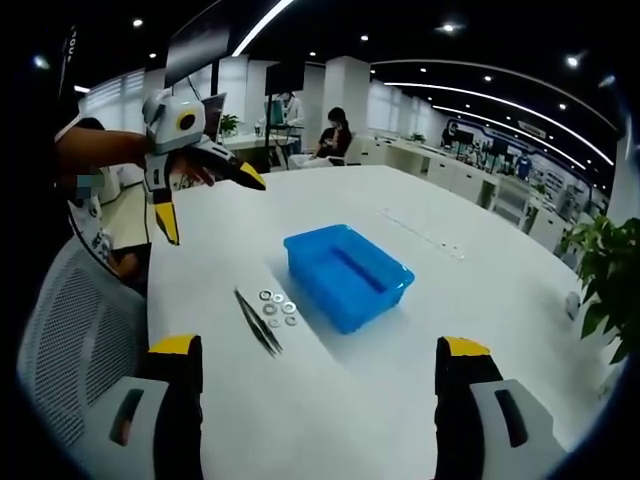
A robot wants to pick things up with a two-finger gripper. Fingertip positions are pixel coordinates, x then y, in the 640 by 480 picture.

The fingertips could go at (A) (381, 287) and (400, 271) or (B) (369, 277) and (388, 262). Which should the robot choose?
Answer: B

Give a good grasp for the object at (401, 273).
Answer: [[355, 304], [381, 331]]

